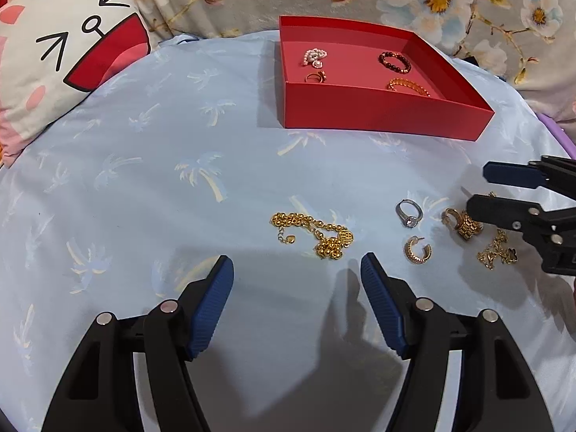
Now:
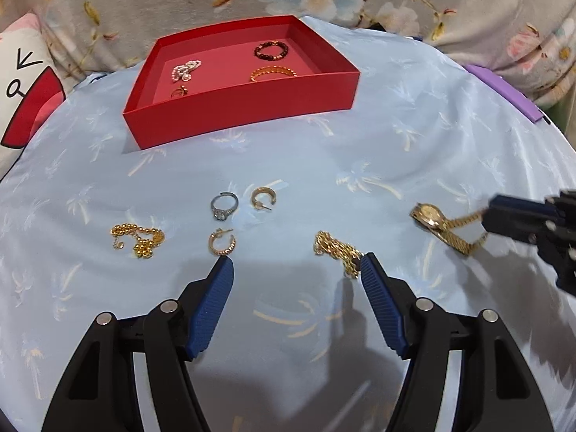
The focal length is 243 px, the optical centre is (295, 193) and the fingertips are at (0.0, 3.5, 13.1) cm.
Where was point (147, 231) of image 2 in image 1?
[329, 227]
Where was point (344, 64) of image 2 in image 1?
[477, 100]
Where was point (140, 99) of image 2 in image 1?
[285, 72]
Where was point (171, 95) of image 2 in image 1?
[307, 78]
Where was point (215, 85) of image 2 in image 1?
[354, 82]
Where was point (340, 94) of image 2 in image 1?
[470, 127]
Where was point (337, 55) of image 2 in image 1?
[470, 89]
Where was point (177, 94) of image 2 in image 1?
[313, 79]
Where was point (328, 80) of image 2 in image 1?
[464, 111]
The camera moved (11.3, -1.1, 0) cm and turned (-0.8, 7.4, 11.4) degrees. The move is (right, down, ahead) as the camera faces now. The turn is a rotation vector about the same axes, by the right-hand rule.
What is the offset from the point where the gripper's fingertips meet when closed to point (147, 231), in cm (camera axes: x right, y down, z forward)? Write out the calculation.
Same point in image 1: (329, 227)
Lens distortion: too large to triangulate
Estimated depth ≈ 15.1 cm
Right of the camera ≈ -10.8 cm
Down from the camera ≈ 2.8 cm
Offset = (right, down, depth) - fingertips = (-10.8, 2.8, 15.1) - (0.0, 3.5, 13.1) = (-10.8, -0.7, 2.0) cm
If I closed now, would that point be between the fingertips? no
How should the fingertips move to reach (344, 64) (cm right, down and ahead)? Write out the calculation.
Same point in image 1: (477, 100)
Lens distortion: too large to triangulate
Estimated depth ≈ 24.7 cm
Right of the camera ≈ 5.6 cm
Down from the camera ≈ -14.8 cm
Offset = (right, down, depth) - fingertips = (5.6, -14.8, 24.7) - (0.0, 3.5, 13.1) = (5.6, -18.3, 11.6) cm
If I closed now, would that point be between the fingertips? no
